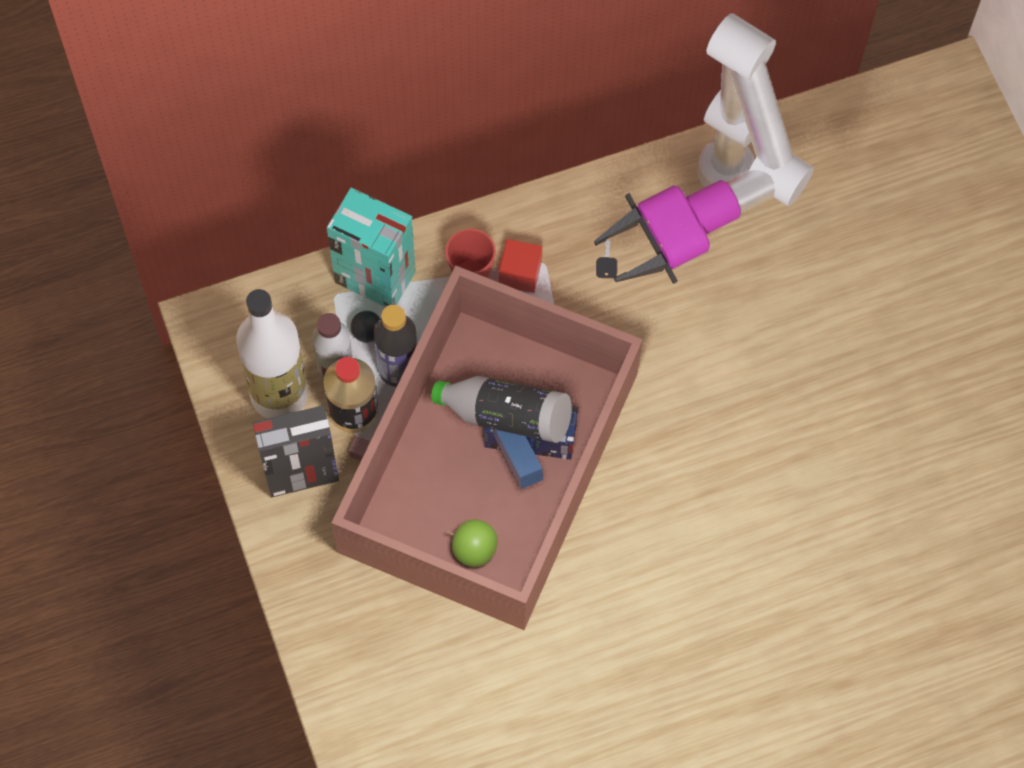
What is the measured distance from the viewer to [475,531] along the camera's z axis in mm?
2977

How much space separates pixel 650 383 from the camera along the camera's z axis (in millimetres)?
3123

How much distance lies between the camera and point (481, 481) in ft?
10.06

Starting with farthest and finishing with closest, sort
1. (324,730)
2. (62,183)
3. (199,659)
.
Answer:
(62,183) > (199,659) > (324,730)

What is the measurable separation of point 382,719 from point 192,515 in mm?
940

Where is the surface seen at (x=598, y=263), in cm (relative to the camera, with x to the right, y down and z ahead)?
(10.7, -14.9, 293.3)

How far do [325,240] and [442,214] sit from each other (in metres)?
0.59

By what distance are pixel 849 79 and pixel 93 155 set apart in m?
1.40

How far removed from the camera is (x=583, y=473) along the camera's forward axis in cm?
294.9

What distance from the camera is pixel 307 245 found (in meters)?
3.77

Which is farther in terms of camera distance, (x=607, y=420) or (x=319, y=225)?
(x=319, y=225)

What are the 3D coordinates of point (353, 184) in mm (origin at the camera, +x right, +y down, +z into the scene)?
(-243, -306, 3632)

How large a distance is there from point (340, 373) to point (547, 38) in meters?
0.73

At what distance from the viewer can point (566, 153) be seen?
380.0 cm

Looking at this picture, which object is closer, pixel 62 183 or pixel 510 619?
pixel 510 619

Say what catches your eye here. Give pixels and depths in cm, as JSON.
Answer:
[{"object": "box", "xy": [372, 248], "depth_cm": 300.2}]

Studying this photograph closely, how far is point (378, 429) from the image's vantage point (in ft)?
9.73

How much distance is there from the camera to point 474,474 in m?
3.07
